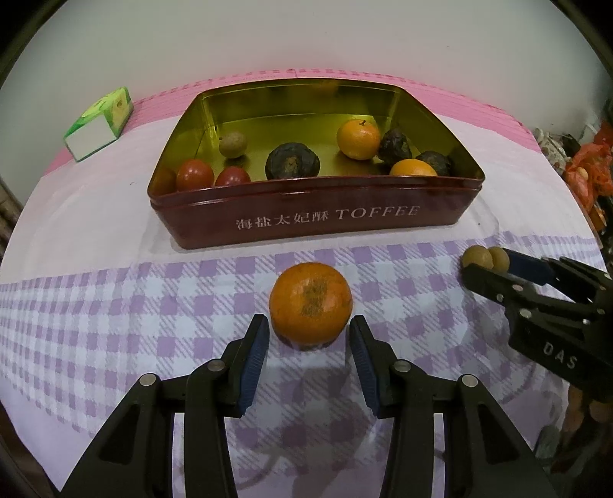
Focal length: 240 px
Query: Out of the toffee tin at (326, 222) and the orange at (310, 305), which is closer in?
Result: the orange
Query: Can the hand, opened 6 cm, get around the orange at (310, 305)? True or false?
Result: true
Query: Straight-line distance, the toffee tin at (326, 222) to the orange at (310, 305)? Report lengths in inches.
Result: 2.5 in
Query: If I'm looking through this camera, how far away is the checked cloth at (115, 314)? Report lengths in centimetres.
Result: 12.1 cm
